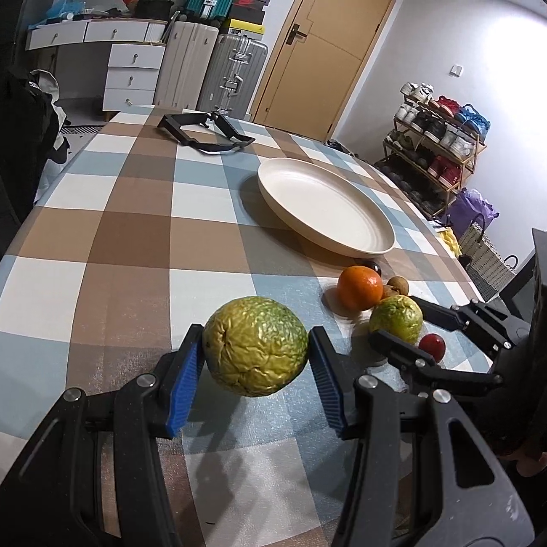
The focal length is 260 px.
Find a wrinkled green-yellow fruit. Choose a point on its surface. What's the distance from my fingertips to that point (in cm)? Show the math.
Where the fingertips would meet: at (256, 331), depth ≈ 13.1 cm
Wrinkled green-yellow fruit: at (255, 344), depth ≈ 9.8 cm
Forward = object depth − fingertip depth = 9.8 − 13.1 = -3.3 cm
Right of the fingertips ≈ 0.0 cm
Down from the fingertips ≈ -0.3 cm
Straight-line distance = √(forward² + right² + down²) = √((-3.3)² + 0.0² + (-0.3)²) = 3.3 cm
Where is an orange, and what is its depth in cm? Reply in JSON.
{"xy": [360, 285], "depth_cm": 19.8}
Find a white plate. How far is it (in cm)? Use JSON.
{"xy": [316, 202], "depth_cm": 33.7}
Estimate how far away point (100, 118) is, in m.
1.362
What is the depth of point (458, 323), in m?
0.167
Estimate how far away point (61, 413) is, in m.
0.051
